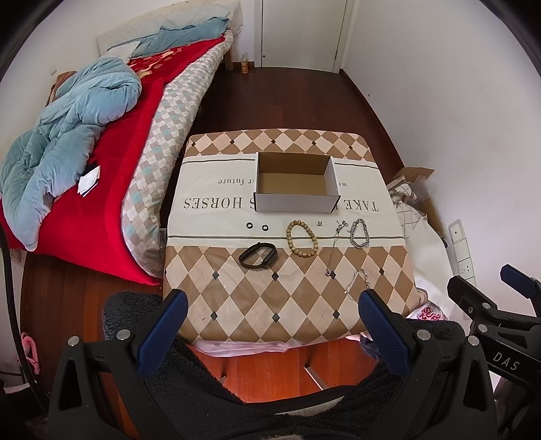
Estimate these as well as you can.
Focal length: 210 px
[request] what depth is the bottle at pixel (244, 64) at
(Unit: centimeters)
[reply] 159.7 centimeters.
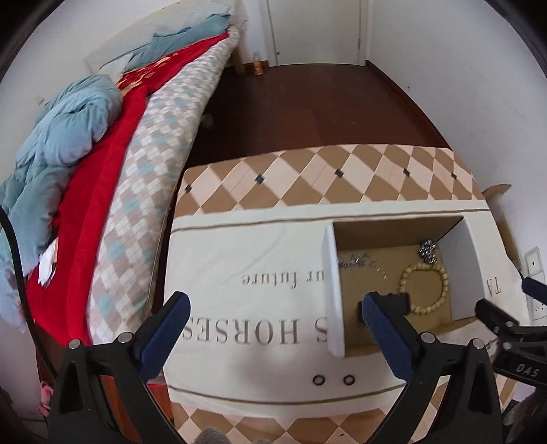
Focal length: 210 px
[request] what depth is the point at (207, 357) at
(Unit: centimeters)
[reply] 20.6 centimeters.
